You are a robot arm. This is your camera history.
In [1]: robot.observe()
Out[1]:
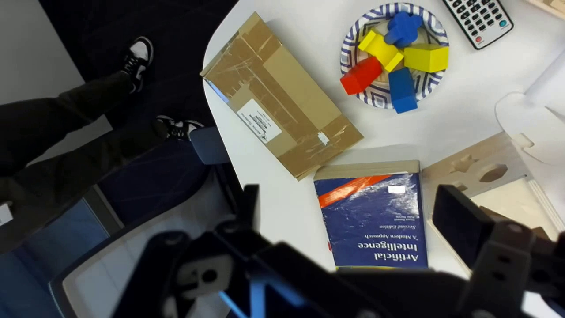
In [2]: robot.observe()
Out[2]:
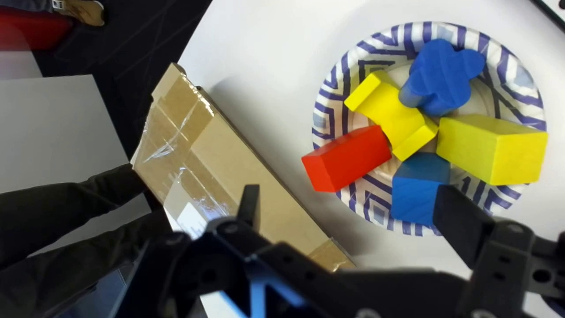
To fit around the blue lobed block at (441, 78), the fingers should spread 37 millimetres.
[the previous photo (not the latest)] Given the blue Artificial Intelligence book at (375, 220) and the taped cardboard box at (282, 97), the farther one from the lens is the blue Artificial Intelligence book.
